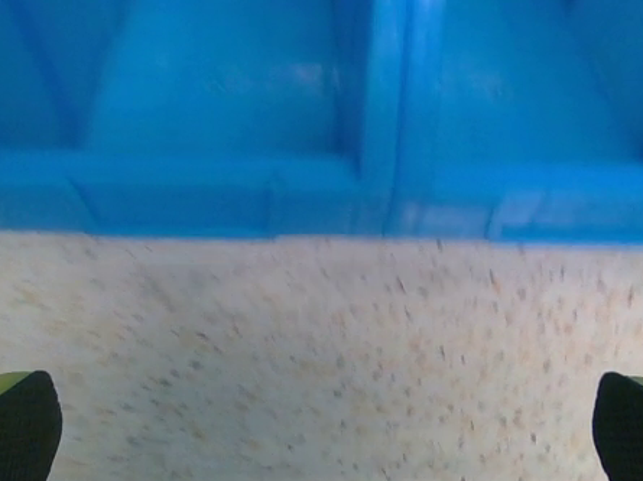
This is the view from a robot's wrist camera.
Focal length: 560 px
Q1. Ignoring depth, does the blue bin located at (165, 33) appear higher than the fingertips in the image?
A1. Yes.

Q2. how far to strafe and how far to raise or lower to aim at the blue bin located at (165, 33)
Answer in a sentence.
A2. Correction is 96 millimeters to the left and 9 millimeters up.

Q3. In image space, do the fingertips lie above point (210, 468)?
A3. Yes.

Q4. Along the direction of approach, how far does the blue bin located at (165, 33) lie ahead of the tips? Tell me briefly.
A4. About 268 millimeters.

